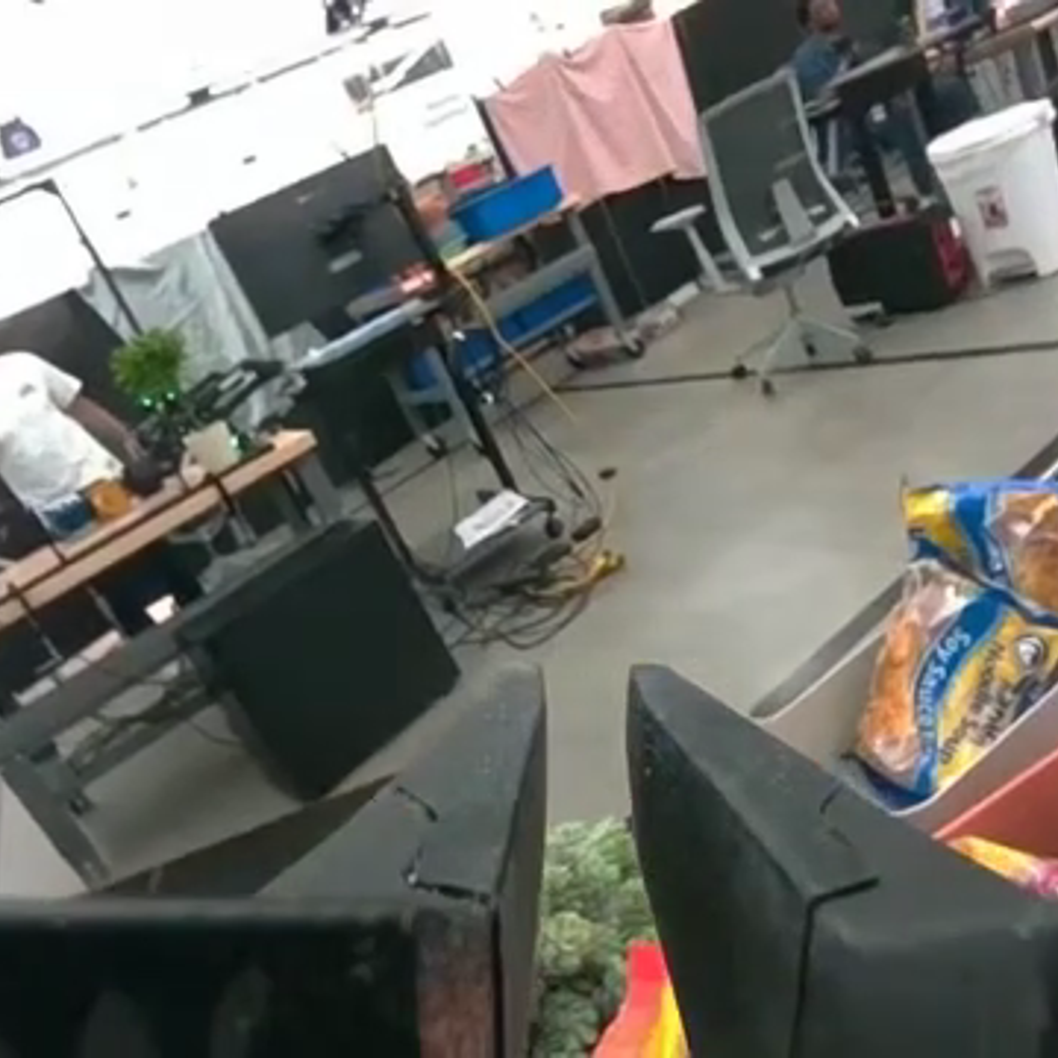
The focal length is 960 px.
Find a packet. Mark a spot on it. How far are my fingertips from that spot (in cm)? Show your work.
Where the fingertips would meet: pixel (587, 704), depth ≈ 11.0 cm
Packet: pixel (971, 659), depth ≈ 46.5 cm
Ahead = object depth − fingertip depth = 46.5 − 11.0 = 35.5 cm
Right of the fingertips ≈ 22.1 cm
Down from the fingertips ≈ 4.1 cm
Straight-line distance = √(ahead² + right² + down²) = √(35.5² + 22.1² + 4.1²) = 42.0 cm
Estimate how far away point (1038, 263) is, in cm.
369.4
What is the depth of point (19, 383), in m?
3.037
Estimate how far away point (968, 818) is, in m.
0.370
